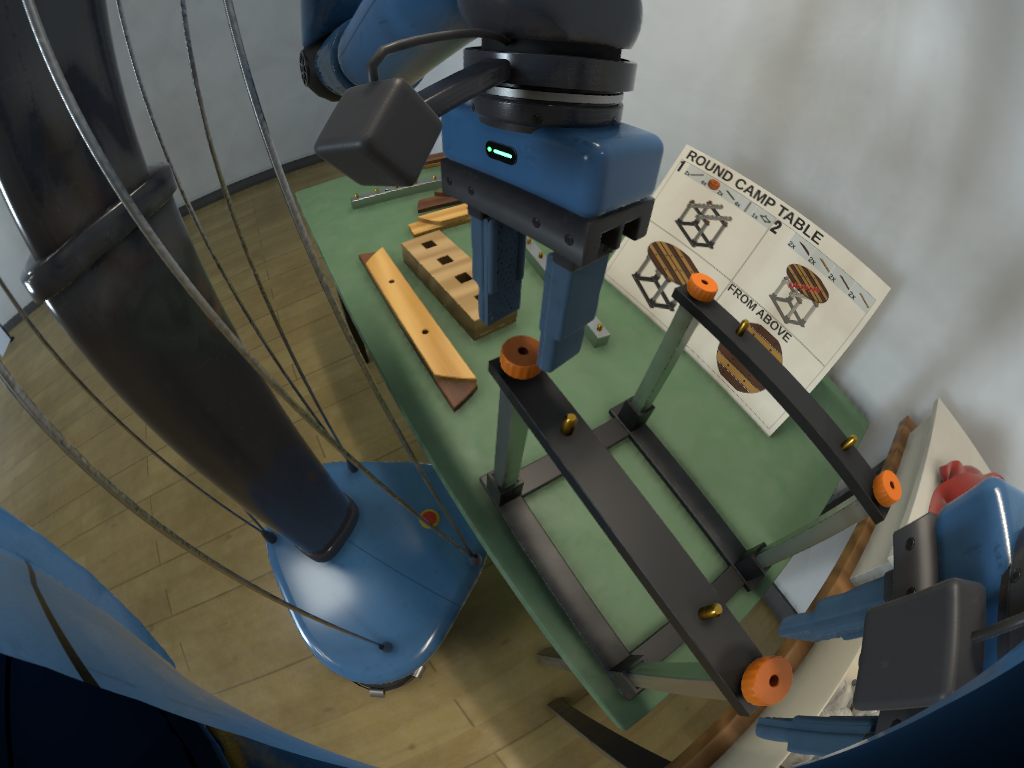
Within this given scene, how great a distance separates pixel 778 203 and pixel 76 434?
264.4 centimetres

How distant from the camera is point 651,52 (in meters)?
0.63

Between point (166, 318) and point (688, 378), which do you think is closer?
point (166, 318)

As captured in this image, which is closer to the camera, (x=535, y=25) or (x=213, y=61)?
(x=535, y=25)

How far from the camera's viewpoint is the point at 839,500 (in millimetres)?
618

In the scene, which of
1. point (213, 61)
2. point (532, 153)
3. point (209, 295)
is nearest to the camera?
point (532, 153)

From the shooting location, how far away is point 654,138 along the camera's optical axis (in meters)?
0.13

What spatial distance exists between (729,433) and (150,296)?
2.390ft

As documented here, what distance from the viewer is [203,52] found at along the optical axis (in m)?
1.47

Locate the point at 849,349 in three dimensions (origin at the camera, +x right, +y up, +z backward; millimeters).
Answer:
(655, 67, -583)

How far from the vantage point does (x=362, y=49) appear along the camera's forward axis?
17.7cm

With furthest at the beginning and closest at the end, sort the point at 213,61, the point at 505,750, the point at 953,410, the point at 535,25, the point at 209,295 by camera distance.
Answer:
the point at 213,61 → the point at 505,750 → the point at 953,410 → the point at 209,295 → the point at 535,25

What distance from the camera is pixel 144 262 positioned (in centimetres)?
23.6

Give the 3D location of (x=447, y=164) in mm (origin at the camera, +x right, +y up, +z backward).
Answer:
(-32, 107, -174)

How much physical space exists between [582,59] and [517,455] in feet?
1.03

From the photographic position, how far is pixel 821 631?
113mm

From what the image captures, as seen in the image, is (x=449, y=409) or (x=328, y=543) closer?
(x=449, y=409)

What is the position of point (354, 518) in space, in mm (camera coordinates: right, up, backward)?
(-358, -306, -829)

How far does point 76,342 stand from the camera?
0.20 meters

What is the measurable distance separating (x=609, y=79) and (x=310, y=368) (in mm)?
1568

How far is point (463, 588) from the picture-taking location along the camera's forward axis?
2.581ft

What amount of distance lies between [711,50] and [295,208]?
81.0cm

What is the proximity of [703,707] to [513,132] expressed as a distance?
1.36 m
